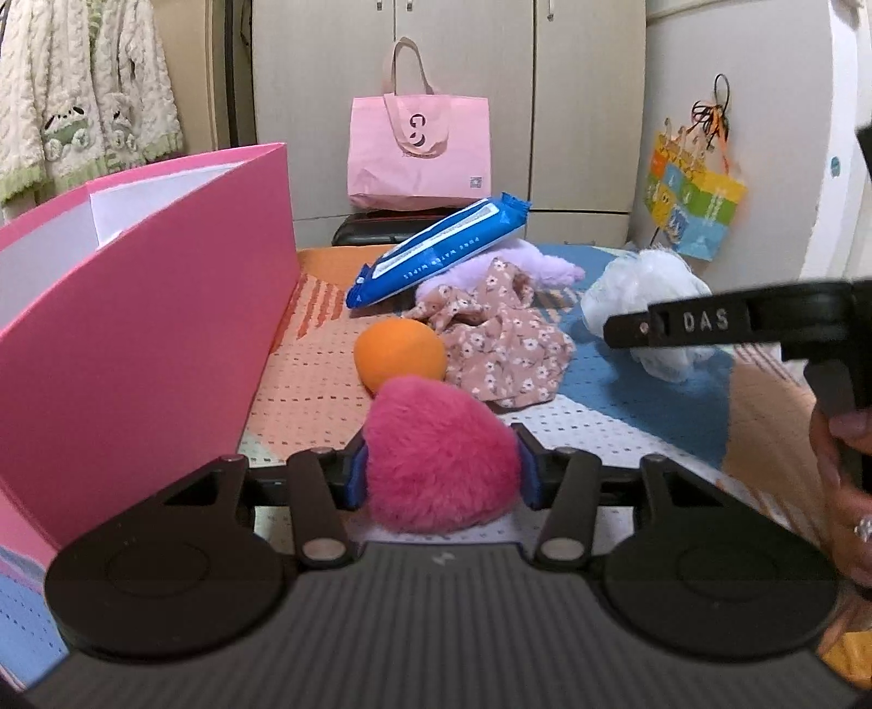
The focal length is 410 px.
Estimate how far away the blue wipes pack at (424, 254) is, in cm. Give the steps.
Real size: about 13.2 cm
Endpoints: (346, 295), (526, 201)
Apparent size = sqrt((526 - 346)^2 + (295 - 201)^2) = 203 px
Distance = focal length * real size / apparent size = 410 * 13.2 / 203 = 26.7 cm
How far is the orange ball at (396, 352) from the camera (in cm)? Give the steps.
Real size: about 4.2 cm
Endpoints: (355, 361), (442, 343)
Apparent size = sqrt((442 - 355)^2 + (361 - 343)^2) = 89 px
Distance = focal length * real size / apparent size = 410 * 4.2 / 89 = 19.3 cm
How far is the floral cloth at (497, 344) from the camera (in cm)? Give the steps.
Real size: about 6.9 cm
Endpoints: (460, 290), (537, 402)
Apparent size = sqrt((537 - 460)^2 + (402 - 290)^2) = 136 px
Distance = focal length * real size / apparent size = 410 * 6.9 / 136 = 20.8 cm
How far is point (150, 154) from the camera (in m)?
0.766
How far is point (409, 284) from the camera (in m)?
0.254
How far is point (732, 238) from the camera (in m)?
0.682
